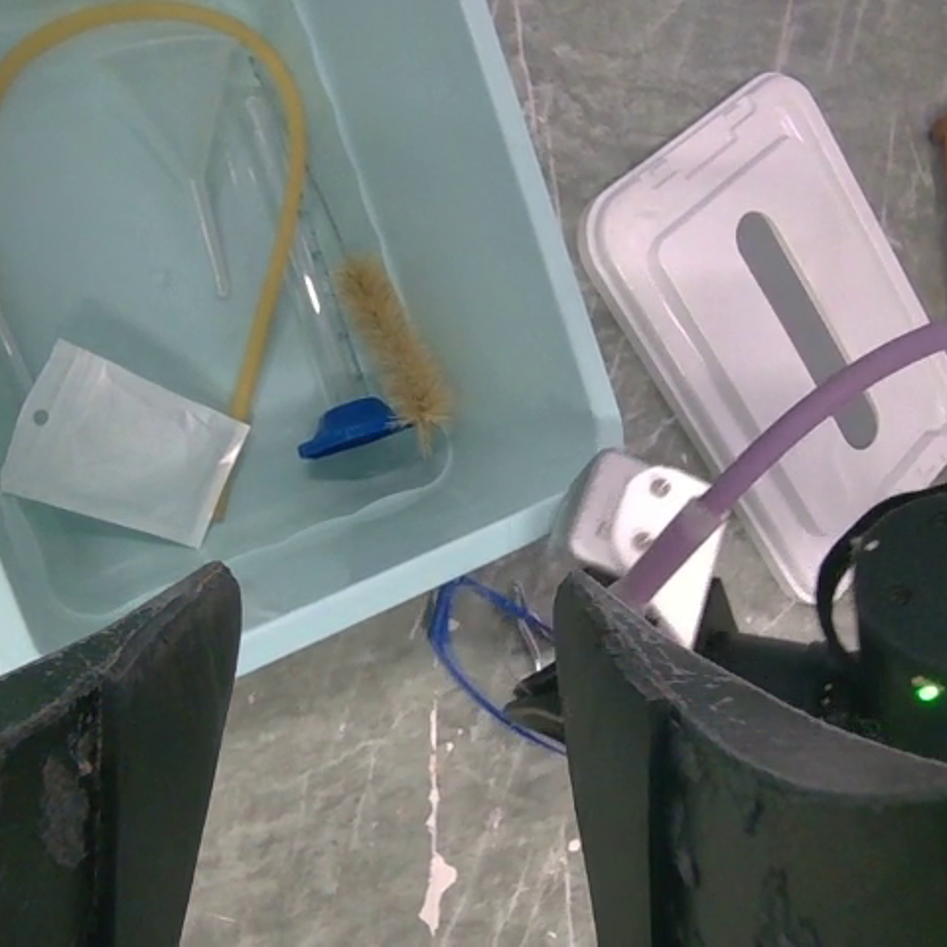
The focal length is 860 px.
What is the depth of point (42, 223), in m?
0.359
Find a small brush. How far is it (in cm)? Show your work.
Pixel: (411, 373)
Opposite edges: (345, 262), (437, 427)
Size in the image = sqrt((437 - 345)^2 + (427 - 262)^2) = 189 px
Actual size: about 8.6 cm
Distance from the camera = focal length * actual size / size in the image = 860 * 8.6 / 189 = 39.1 cm
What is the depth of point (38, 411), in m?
0.310
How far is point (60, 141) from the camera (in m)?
0.363
